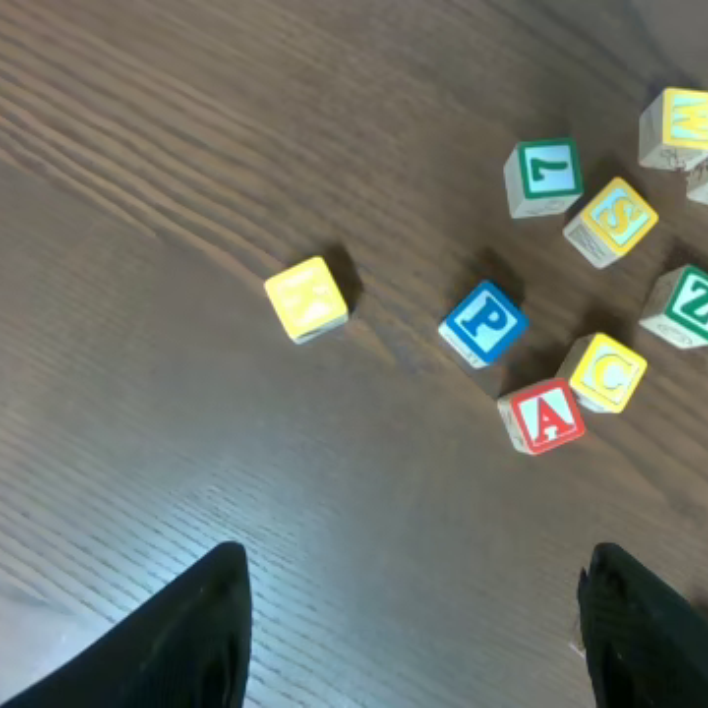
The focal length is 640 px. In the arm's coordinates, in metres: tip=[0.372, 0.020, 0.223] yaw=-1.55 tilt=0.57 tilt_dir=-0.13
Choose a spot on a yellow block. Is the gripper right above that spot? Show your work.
Yellow block: at (303, 294)
Going straight down, the gripper lands at: (363, 470)
Offset right in the image ≈ -0.030 m
Offset up in the image ≈ 0.084 m
Image right, in the arm's axes = (cos(yaw), sin(yaw)) = (cos(-1.55), sin(-1.55)) = (0.021, -1.000)
Image up, in the arm's axes = (-sin(yaw), cos(yaw)) = (1.000, 0.021)
Move = offset right * image right + offset up * image up = -0.030 * (0.021, -1.000) + 0.084 * (1.000, 0.021) = (0.083, 0.032) m
New position = tip + move = (0.372, 0.020) + (0.083, 0.032) = (0.455, 0.052) m
Length of the move = sqrt(0.083^2 + 0.032^2) = 0.089 m
Lined up (within 0.02 m)? 0.089 >= 0.02, so no
